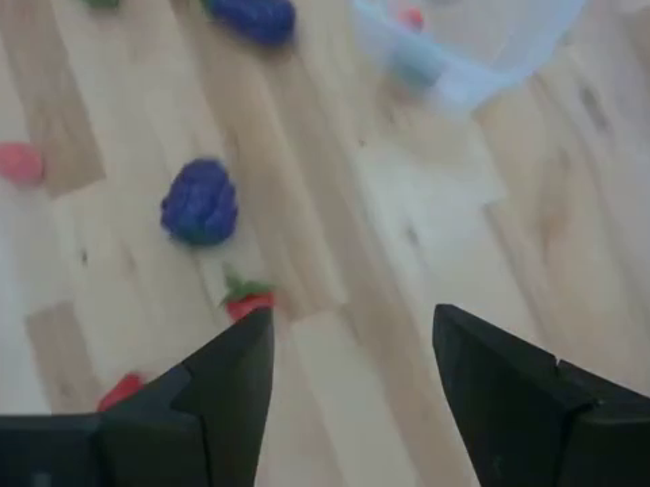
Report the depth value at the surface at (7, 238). approximately 315 millimeters
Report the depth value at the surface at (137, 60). approximately 330 millimeters
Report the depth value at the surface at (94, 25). approximately 334 millimeters
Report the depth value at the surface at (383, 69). approximately 325 millimeters
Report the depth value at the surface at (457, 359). approximately 91 millimeters
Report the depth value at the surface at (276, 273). approximately 312 millimeters
